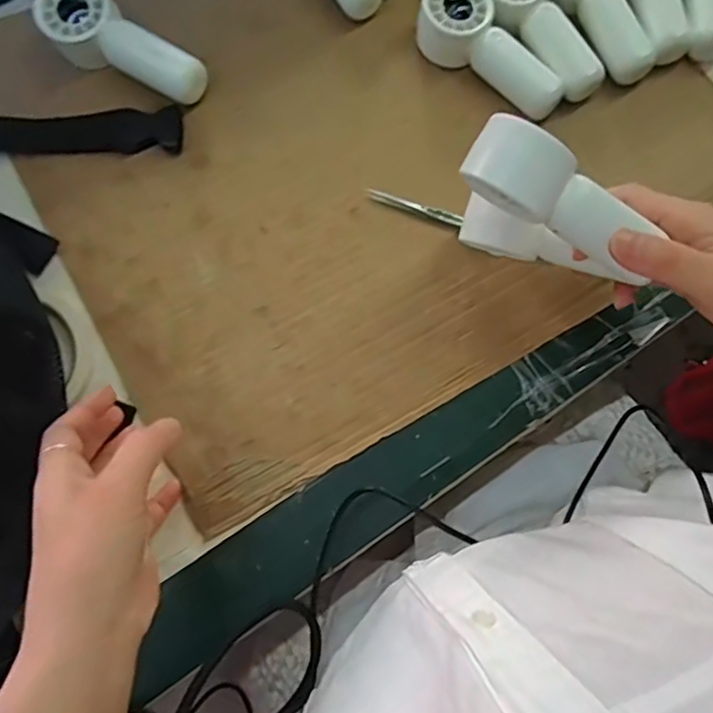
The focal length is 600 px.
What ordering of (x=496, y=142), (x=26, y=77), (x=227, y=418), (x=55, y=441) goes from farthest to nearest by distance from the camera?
(x=26, y=77), (x=227, y=418), (x=55, y=441), (x=496, y=142)

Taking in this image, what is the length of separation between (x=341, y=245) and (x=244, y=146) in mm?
98

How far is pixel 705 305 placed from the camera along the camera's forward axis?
27.9 cm

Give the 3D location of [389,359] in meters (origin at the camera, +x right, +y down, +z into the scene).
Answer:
(0.021, 0.002, 0.376)

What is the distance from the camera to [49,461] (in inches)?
11.74

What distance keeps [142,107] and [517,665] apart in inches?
15.31

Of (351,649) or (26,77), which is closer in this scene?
(351,649)

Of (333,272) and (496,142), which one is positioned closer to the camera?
(496,142)

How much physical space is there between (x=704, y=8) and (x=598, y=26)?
0.234ft

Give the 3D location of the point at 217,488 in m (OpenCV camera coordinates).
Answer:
(-0.081, 0.077, 0.358)

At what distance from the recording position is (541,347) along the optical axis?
37.3 cm

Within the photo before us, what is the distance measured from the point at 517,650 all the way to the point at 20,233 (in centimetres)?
36.6

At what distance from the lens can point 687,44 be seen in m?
0.387

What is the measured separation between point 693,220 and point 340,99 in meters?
0.251

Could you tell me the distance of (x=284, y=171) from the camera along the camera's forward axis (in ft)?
1.332

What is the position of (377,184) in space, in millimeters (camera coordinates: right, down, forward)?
(15, -115, 399)

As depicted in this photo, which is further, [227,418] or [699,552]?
[227,418]

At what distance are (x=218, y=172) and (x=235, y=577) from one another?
258mm

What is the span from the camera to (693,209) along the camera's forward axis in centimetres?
28.4

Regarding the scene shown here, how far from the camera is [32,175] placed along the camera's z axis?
40.6cm

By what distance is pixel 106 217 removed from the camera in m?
0.400

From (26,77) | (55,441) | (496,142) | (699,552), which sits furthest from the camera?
(26,77)

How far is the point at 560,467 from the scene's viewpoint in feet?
1.419
